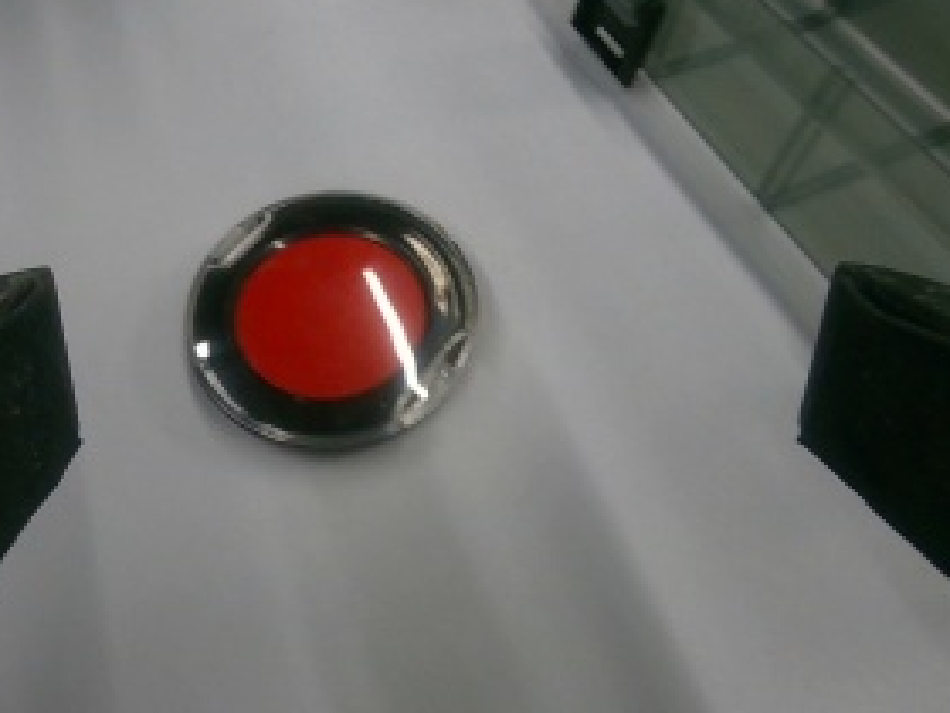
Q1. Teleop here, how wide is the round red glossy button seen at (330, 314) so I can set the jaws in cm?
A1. 4.0 centimeters.

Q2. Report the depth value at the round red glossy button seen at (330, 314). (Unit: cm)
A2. 15.8 centimeters.

